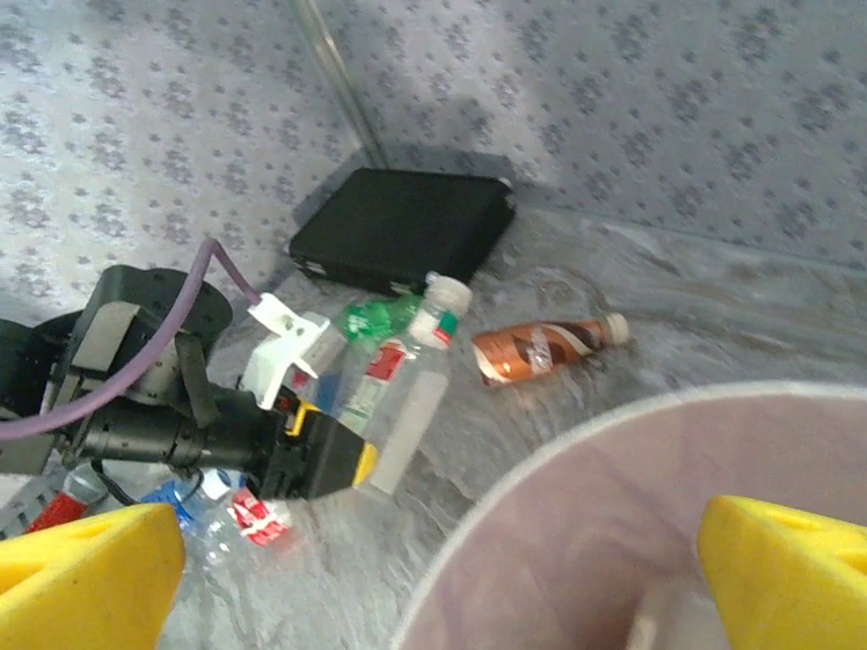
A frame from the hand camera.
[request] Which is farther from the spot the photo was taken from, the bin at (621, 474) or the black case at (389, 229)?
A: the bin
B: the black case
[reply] B
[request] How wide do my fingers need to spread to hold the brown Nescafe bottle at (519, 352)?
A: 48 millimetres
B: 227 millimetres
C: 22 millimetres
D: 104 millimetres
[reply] A
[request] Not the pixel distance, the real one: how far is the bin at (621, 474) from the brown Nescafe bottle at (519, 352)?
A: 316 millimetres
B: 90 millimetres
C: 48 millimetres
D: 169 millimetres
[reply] A
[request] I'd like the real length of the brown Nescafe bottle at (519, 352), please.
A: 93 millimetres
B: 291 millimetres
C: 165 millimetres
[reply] C
